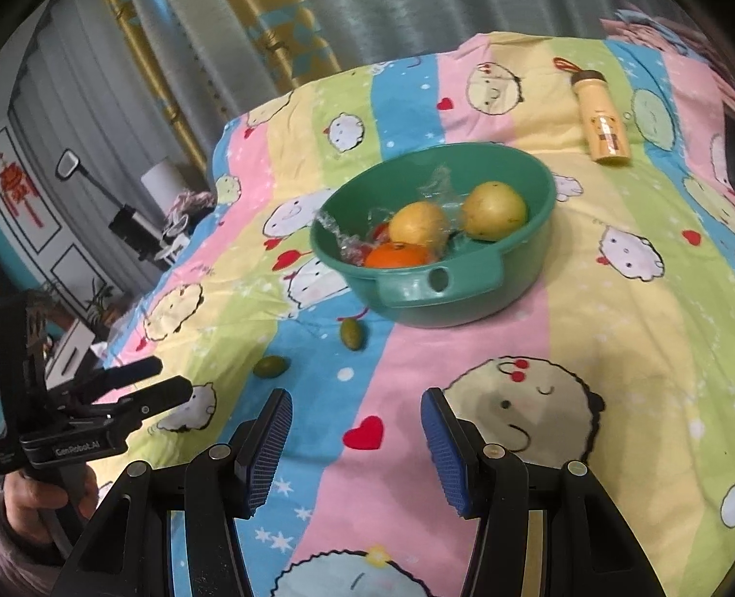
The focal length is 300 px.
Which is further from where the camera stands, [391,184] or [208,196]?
[208,196]

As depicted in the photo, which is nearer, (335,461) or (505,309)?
(335,461)

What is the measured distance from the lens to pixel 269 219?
1.699 feet

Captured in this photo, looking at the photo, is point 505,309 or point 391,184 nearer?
point 505,309

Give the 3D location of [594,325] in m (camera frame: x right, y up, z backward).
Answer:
(0.160, -0.016, -0.165)

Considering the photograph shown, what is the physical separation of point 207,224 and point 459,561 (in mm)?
732

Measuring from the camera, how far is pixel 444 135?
1.429 feet

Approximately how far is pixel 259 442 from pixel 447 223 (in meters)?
0.24

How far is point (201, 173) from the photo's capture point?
1098 mm

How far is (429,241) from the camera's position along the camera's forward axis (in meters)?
0.25

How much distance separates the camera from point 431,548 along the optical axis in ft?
0.36

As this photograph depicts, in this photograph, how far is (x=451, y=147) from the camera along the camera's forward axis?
0.919 ft

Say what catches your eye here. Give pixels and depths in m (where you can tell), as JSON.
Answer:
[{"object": "green plastic basin", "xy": [461, 296], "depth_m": 0.149}, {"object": "beige bottle", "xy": [601, 125]}]

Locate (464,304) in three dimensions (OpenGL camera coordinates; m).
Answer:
(0.062, -0.003, -0.183)

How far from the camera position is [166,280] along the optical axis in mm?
509

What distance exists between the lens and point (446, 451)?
0.267 feet

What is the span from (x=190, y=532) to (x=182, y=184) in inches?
53.69

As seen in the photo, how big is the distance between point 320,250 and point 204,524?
19.1 centimetres
